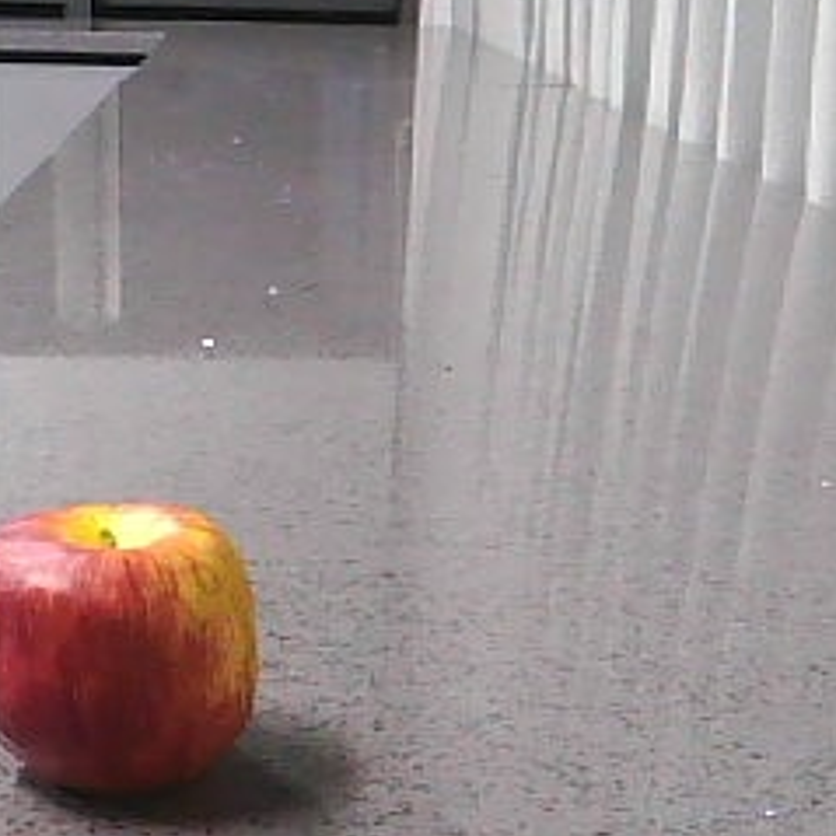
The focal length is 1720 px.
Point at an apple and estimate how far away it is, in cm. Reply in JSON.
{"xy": [106, 610], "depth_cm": 38.9}
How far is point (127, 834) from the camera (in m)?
0.403
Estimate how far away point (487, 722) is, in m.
0.467
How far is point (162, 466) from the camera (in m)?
0.696
